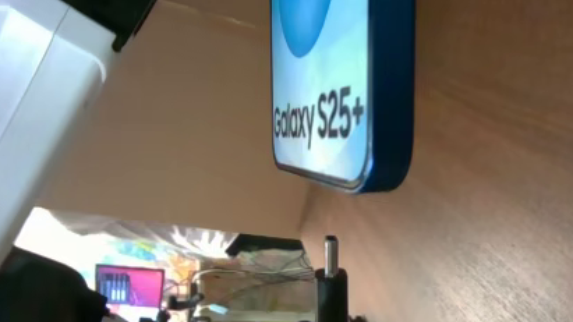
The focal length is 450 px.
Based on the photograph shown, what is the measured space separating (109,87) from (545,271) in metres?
0.731

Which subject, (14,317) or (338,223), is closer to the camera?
(14,317)

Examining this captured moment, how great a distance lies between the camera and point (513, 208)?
0.371m

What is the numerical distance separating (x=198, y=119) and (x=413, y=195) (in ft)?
1.504

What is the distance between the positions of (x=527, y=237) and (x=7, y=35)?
1.246ft

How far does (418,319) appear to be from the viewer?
1.593 feet

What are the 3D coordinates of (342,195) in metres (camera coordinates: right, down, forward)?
(0.095, 0.059, 0.756)

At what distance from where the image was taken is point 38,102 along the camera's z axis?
0.880 ft

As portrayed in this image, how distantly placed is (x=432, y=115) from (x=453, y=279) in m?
0.194

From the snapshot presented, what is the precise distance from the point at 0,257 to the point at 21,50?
0.413ft

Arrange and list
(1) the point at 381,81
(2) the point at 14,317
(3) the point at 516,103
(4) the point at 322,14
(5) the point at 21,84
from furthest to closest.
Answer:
1. (3) the point at 516,103
2. (2) the point at 14,317
3. (5) the point at 21,84
4. (4) the point at 322,14
5. (1) the point at 381,81

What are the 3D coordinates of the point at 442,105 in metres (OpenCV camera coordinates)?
(0.179, -0.064, 0.503)

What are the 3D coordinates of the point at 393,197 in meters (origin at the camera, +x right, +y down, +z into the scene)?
(0.142, 0.048, 0.585)

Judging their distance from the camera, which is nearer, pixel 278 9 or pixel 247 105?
pixel 278 9

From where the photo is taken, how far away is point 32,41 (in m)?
0.260

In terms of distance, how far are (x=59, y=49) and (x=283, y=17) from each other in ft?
0.608

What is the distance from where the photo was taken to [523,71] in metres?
0.385

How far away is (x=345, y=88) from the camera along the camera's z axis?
77 millimetres

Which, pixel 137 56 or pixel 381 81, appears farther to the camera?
pixel 137 56

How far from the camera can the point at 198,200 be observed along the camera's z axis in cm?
89.9

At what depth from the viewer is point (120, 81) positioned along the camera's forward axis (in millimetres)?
815

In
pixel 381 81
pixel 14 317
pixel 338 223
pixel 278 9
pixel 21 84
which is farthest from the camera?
pixel 338 223

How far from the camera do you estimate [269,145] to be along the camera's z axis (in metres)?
0.887
